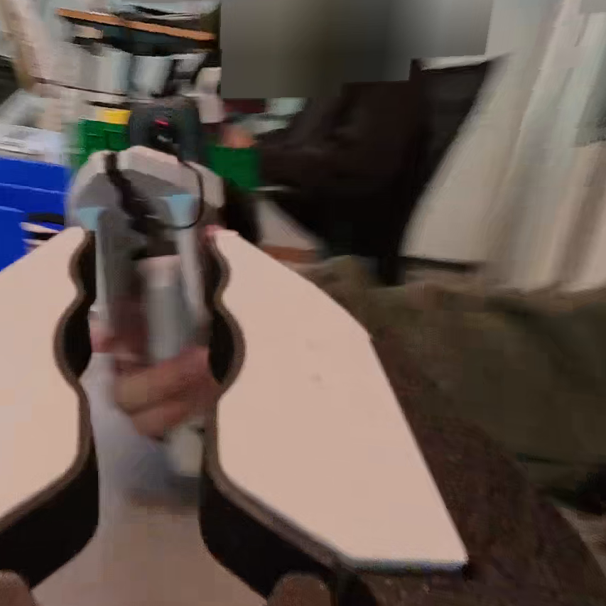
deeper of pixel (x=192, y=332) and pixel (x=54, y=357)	pixel (x=192, y=332)
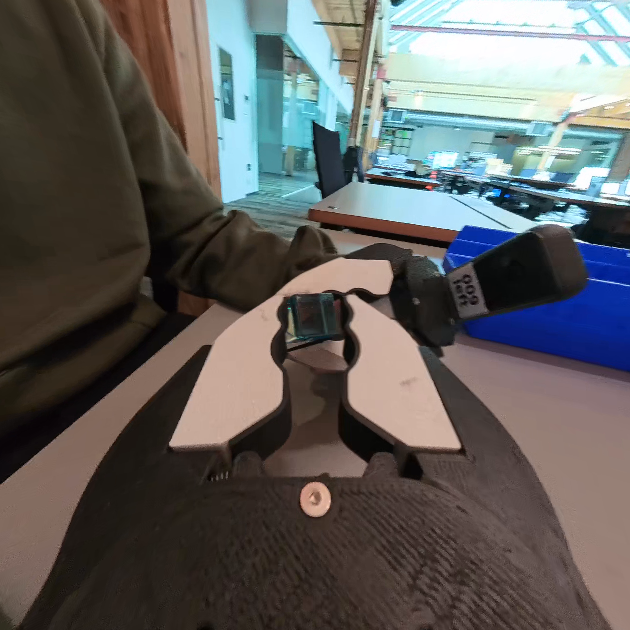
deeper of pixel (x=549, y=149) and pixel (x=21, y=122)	pixel (x=549, y=149)
